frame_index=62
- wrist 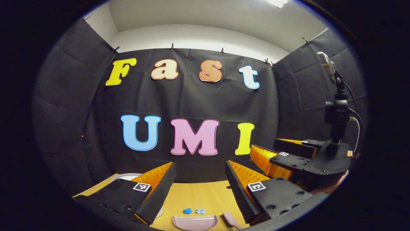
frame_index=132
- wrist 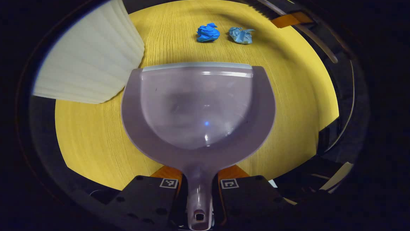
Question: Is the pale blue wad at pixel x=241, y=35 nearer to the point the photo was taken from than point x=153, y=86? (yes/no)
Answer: no

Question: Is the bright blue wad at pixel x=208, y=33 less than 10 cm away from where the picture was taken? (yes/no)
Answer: no

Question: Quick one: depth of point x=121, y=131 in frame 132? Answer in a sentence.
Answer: It's about 17.0 cm away.

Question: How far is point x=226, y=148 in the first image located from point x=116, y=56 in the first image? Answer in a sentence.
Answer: My estimate is 133.1 cm.

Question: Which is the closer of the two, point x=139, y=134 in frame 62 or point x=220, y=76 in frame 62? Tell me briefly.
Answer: point x=139, y=134 in frame 62

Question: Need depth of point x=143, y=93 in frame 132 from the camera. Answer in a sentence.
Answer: It's roughly 15.0 cm from the lens.

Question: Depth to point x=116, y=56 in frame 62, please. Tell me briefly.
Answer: Depth: 66.2 cm.

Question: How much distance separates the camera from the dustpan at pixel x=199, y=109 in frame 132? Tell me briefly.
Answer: Somewhere near 15.6 cm.

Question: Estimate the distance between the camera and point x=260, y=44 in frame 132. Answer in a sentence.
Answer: Its depth is about 20.4 cm.

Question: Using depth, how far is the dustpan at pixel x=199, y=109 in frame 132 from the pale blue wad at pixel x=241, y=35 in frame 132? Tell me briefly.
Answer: Straight line: 20.6 cm.

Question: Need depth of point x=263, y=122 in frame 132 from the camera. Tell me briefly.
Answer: Maybe 12.8 cm.

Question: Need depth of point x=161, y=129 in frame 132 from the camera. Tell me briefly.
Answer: Roughly 14.8 cm from the viewpoint.

